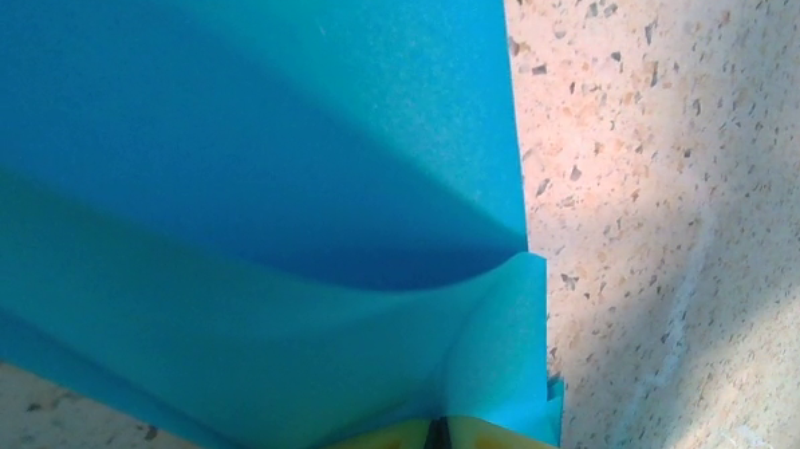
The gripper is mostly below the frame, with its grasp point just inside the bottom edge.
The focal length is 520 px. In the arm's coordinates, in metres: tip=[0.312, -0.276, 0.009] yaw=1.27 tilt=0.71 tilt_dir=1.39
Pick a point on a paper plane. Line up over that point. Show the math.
Paper plane: at (268, 195)
Spot straight below the gripper: (435, 438)
Error right in the image ≈ -0.025 m
Error up in the image ≈ 0.050 m
Image right, in the arm's axes = (cos(yaw), sin(yaw)) = (cos(1.27), sin(1.27)) = (0.296, 0.955)
Image up, in the arm's axes = (-sin(yaw), cos(yaw)) = (-0.955, 0.296)
Move = error right × image right + error up × image up = -0.025 × (0.296, 0.955) + 0.050 × (-0.955, 0.296) = (-0.055, -0.009) m
New position = tip + move = (0.312, -0.276) + (-0.055, -0.009) = (0.257, -0.285) m
Distance to move = √((-0.055)² + (-0.009)²) = 0.056 m
Lined up already (within 0.02 m)? 0.056 ≥ 0.02, so no
